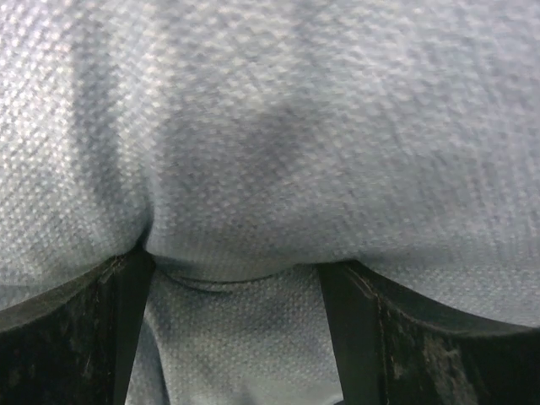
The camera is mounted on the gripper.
Input: What's the distance from my viewpoint to the point at [498, 272] (inches)? Round it. Reply in plain English.
Output: Depth: 5 inches.
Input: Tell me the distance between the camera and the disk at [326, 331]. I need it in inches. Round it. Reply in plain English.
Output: I can't see the disk here.
Input: cloth visible?
Output: Yep
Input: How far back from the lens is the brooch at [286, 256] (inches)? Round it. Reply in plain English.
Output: I don't see a brooch.
